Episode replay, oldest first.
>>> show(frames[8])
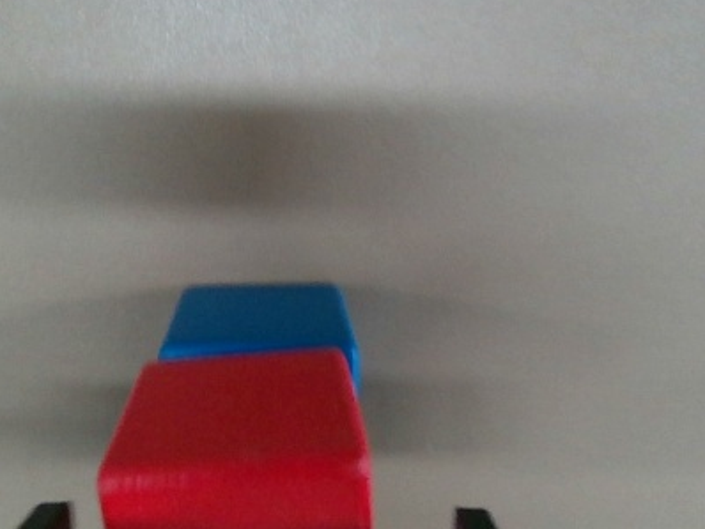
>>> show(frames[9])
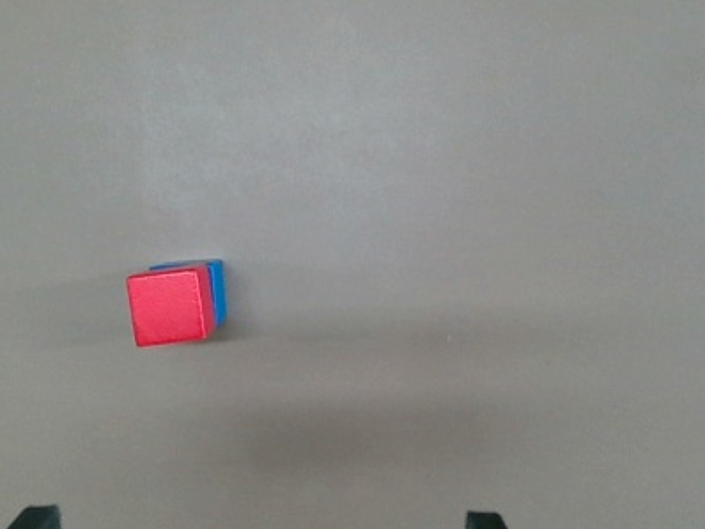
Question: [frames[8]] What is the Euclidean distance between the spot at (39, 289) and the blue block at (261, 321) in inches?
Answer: 2.9 inches

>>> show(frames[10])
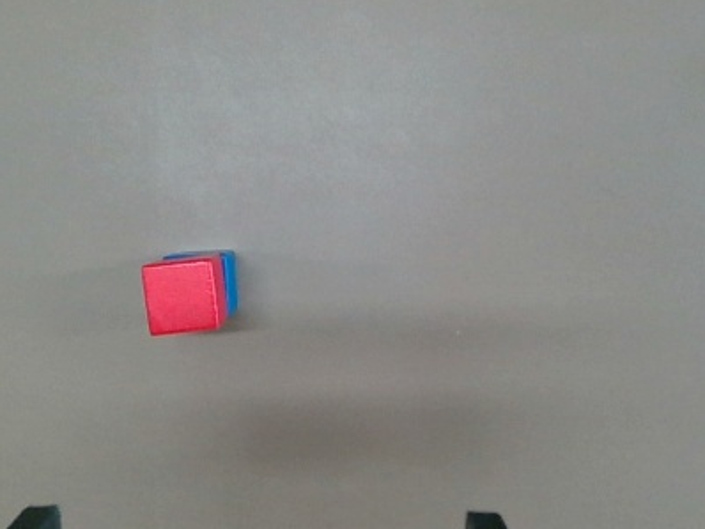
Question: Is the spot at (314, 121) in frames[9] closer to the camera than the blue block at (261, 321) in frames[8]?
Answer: Nope

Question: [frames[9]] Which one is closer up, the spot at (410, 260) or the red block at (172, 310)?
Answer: The red block at (172, 310)

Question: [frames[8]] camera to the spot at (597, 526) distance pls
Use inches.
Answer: 9.9 inches

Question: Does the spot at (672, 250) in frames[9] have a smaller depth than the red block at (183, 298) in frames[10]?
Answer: Nope

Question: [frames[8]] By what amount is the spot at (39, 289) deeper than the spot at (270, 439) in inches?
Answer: 2.9 inches

